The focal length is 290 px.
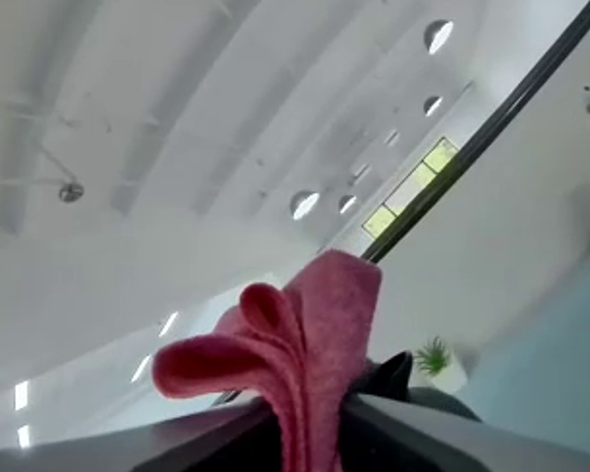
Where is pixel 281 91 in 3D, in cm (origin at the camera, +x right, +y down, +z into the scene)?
(-22.0, -213.8, 409.5)

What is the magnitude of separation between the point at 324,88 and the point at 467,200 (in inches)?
185.17

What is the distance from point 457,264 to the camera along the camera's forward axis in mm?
416

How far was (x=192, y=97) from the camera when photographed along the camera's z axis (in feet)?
9.939

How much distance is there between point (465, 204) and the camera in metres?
0.404

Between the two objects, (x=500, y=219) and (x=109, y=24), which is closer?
(x=500, y=219)

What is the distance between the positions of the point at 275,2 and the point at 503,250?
143.50 inches

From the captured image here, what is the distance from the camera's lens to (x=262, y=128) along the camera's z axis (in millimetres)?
4298

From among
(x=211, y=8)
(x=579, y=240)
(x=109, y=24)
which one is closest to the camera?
(x=579, y=240)

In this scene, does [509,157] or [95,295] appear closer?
[509,157]

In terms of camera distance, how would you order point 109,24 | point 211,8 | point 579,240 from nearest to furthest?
point 579,240
point 109,24
point 211,8

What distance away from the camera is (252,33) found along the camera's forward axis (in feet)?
9.788

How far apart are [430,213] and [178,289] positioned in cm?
364.1

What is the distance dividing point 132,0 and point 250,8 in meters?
1.226

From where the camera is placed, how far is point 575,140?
12.71 inches

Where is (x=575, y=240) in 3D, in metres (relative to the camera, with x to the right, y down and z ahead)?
(0.432, 0.003, 0.338)

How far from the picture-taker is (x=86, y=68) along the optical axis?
6.622 feet

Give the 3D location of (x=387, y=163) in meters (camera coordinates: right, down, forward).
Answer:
(2.060, -1.640, 6.223)

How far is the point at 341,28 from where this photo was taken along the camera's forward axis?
3.733 metres

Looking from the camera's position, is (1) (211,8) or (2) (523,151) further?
(1) (211,8)

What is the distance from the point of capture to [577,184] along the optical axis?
32.9 centimetres

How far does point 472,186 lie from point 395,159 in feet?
21.092

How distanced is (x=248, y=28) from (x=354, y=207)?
4.615m
